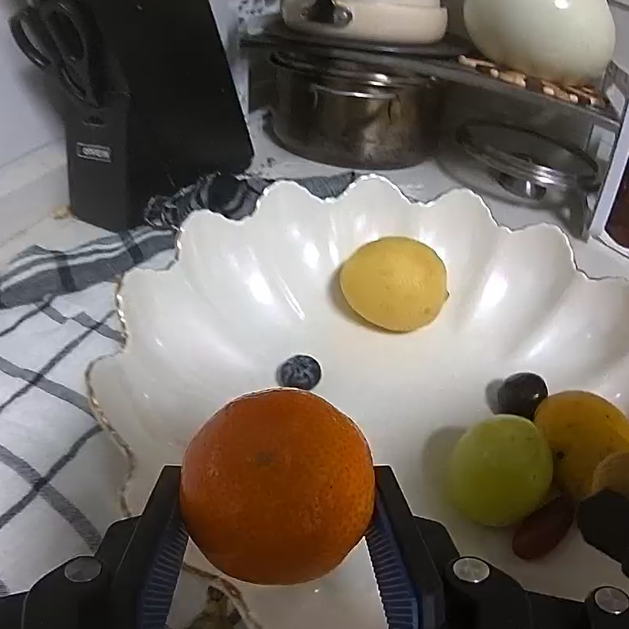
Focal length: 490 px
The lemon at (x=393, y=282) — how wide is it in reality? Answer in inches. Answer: Approximately 2.3 in.
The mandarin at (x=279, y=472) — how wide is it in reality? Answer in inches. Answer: Approximately 1.6 in.
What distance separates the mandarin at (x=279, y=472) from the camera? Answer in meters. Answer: Approximately 0.095 m.
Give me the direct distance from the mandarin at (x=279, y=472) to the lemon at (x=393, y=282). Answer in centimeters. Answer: Approximately 18.3 cm.
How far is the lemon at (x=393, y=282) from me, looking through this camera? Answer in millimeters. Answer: Approximately 256 mm.
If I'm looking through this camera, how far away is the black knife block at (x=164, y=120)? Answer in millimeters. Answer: Approximately 341 mm.
